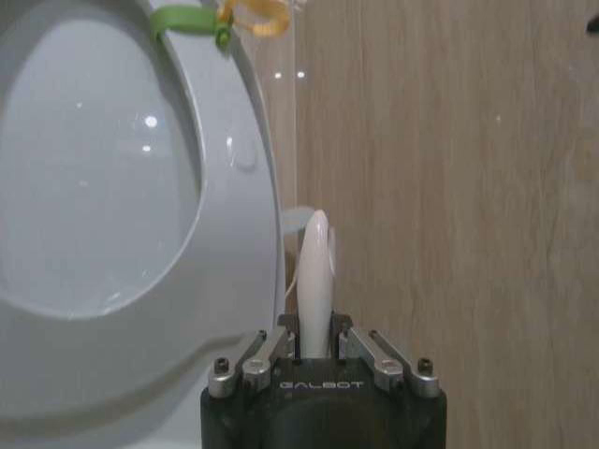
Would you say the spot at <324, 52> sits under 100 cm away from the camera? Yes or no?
Yes
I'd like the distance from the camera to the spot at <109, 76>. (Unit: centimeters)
About 35.9 cm
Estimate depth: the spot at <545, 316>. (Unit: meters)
About 0.398 m
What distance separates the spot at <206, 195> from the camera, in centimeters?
About 32.1 cm
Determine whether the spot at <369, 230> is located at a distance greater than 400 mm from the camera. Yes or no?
Yes
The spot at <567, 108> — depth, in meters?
About 0.386 m
